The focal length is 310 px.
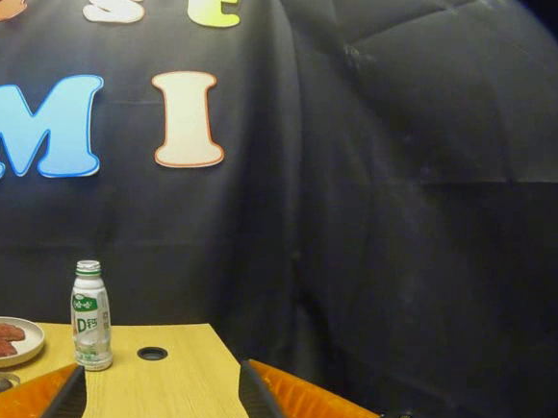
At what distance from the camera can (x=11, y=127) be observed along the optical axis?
52.3 cm

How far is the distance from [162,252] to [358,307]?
0.454 meters

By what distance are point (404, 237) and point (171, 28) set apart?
2.734ft

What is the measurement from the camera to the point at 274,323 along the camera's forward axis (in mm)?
790

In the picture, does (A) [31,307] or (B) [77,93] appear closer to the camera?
(A) [31,307]

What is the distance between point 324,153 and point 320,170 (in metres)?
0.049

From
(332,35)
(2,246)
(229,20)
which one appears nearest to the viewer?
(2,246)

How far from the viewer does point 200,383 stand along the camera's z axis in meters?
0.393

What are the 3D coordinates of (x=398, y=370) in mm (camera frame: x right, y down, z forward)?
(259, 324, 498)

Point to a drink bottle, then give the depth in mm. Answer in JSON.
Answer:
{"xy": [90, 315], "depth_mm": 361}

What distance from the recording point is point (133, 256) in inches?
24.85

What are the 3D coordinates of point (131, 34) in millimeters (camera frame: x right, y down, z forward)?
(-341, -574, 678)

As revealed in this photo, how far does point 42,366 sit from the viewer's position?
1.095 feet

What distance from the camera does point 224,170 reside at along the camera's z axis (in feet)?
2.422

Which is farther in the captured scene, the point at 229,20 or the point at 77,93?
the point at 229,20

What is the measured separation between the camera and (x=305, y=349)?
2.446 feet

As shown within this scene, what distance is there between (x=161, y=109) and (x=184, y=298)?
0.524 m

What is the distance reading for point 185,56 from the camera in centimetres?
73.5
